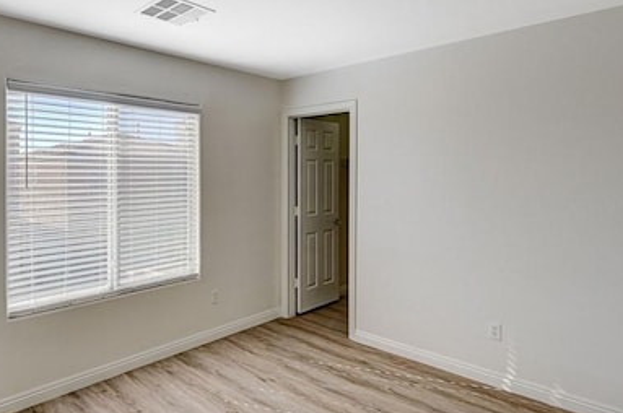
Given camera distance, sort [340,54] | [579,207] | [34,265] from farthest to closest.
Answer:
[340,54], [579,207], [34,265]

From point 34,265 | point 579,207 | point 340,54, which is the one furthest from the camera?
point 340,54

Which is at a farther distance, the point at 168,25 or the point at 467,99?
the point at 467,99

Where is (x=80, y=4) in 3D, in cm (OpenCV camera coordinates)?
(-134, -118, 220)

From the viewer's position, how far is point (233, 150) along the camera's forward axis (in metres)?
3.88

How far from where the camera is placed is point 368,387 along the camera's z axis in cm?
319

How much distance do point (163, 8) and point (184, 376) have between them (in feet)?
8.38

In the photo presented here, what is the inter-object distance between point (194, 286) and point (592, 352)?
9.08 feet

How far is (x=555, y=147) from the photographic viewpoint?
120 inches

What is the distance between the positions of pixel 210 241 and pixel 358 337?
5.15 feet

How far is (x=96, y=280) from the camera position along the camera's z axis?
2.87m

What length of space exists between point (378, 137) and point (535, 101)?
1.15m

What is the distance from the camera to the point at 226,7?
2394 millimetres

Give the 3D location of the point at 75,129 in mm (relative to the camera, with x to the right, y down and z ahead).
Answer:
(-1624, -528, 2658)

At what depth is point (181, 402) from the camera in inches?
109

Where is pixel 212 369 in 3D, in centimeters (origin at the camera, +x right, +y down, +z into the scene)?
(-78, 124, 326)

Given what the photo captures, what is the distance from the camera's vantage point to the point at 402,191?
370cm

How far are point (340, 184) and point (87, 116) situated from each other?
3260 mm

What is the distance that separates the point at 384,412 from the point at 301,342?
1.19 meters

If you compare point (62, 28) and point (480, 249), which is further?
point (480, 249)

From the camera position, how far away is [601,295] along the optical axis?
297 cm

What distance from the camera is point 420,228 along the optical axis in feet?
11.9
